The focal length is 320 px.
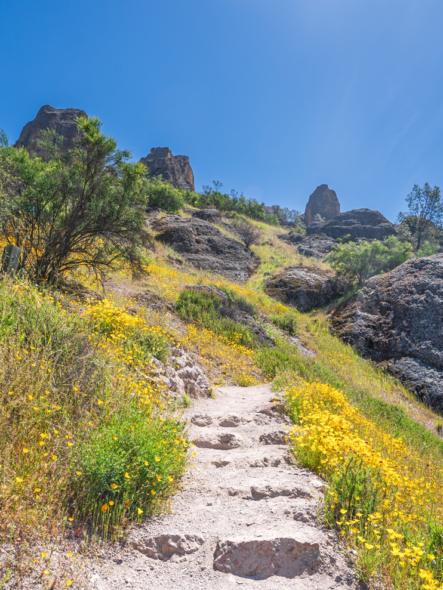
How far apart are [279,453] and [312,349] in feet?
31.6

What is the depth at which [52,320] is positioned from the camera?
4298mm

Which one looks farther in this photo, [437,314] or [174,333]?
[437,314]

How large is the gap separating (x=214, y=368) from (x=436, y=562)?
255 inches

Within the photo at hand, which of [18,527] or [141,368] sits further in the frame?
[141,368]

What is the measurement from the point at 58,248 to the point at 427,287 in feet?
47.1

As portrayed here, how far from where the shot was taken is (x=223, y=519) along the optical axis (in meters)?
2.92

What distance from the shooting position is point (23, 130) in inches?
2392

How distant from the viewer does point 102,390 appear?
390cm

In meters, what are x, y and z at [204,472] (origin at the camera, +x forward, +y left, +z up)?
(3.88, 0.21, -2.14)

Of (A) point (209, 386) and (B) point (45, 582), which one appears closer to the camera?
(B) point (45, 582)

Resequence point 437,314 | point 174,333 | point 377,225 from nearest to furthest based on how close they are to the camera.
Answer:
point 174,333, point 437,314, point 377,225

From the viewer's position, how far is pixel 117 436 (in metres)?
3.03

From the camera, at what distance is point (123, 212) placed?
8.59 meters

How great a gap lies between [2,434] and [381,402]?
8.50 meters

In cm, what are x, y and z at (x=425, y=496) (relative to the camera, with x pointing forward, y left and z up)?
(401, -256, -252)

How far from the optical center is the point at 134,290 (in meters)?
10.9

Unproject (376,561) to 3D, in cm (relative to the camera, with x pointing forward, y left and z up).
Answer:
(226, -109, -188)

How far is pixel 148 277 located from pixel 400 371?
10.4m

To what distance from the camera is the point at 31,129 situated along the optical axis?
58368 mm

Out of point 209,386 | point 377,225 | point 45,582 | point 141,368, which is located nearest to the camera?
point 45,582

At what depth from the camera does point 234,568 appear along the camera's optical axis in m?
2.40

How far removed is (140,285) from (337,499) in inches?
385
